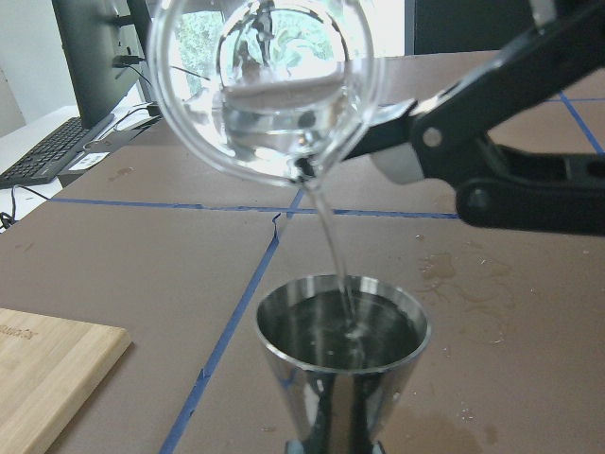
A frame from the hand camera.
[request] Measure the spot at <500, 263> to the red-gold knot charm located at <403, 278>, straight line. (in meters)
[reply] can't see any red-gold knot charm
[request] What's the distance to the jigger from the camera position, in meters?
[reply] 0.137 m
[request] From this vantage point, how far off is the spot at <44, 155>, in meters?
[reply] 1.101 m
[request] Camera-wise, the spot at <284, 183> or the spot at <321, 311>, which is closer?
[reply] the spot at <284, 183>
